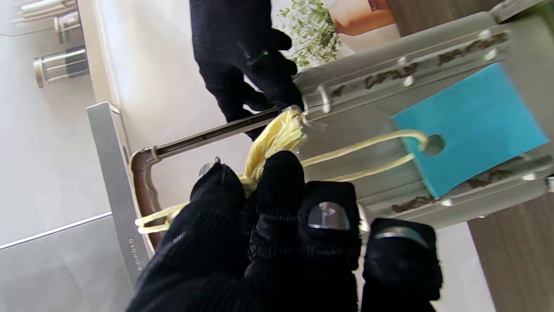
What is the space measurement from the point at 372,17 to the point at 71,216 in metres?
0.659

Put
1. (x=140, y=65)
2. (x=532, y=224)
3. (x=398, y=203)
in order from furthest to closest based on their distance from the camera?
(x=140, y=65) > (x=532, y=224) > (x=398, y=203)

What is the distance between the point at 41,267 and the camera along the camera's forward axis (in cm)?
38.6

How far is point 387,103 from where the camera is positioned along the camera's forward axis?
211 millimetres

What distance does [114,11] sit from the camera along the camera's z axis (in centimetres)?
43.3

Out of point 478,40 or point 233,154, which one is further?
point 233,154

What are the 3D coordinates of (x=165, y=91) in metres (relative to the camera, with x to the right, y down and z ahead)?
(-0.196, -0.111, 0.423)

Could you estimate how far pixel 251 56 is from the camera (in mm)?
157

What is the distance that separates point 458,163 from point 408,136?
0.140ft

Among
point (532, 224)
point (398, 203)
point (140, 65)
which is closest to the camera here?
point (398, 203)

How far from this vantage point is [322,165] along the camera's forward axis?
8.13 inches

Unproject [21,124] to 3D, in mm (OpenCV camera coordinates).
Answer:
(-447, -55, 407)

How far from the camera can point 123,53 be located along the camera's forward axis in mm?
426

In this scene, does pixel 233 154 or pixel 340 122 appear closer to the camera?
pixel 340 122

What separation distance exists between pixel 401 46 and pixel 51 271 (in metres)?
0.597

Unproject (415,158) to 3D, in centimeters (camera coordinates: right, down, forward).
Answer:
(11.1, 0.3, 19.7)

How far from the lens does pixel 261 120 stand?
0.698 ft

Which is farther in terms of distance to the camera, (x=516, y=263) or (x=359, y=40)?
(x=359, y=40)

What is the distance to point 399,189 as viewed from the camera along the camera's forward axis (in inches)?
8.07

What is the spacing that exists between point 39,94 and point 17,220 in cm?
22.4

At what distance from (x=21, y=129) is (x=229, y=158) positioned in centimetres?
37.1

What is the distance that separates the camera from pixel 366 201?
0.204 metres

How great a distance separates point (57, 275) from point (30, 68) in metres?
0.365
